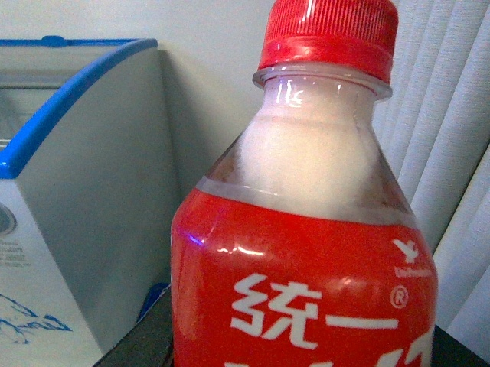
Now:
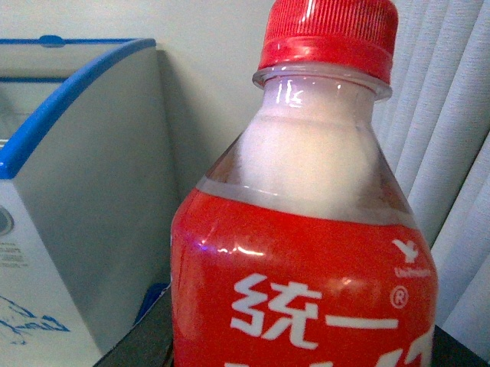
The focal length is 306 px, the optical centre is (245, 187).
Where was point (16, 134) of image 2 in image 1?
[18, 134]
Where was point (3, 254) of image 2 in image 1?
[5, 253]
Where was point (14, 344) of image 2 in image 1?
[17, 343]
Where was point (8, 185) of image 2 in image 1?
[10, 184]
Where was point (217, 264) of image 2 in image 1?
moved
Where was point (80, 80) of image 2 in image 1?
[83, 80]
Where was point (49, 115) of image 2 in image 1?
[51, 115]
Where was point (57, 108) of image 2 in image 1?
[59, 108]
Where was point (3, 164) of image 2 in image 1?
[6, 163]
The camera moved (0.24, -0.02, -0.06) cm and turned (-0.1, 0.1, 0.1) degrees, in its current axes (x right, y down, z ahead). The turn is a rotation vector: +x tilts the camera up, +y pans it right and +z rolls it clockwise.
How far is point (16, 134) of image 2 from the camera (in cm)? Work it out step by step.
In image 1: (18, 134)
Lens distortion: small
Corrected for the turn = (18, 134) rotated by (0.1, -0.1, -0.1) degrees = (17, 134)
Disparity in x = 17 - 16 = 1 px, too small to triangulate
Depth ≈ 35.0 cm
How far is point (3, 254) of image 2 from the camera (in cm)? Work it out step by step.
In image 1: (5, 253)
Lens distortion: small
Corrected for the turn = (5, 253) rotated by (0.1, -0.1, -0.1) degrees = (4, 253)
Disparity in x = 4 - 3 = 1 px, too small to triangulate
Depth ≈ 38.7 cm
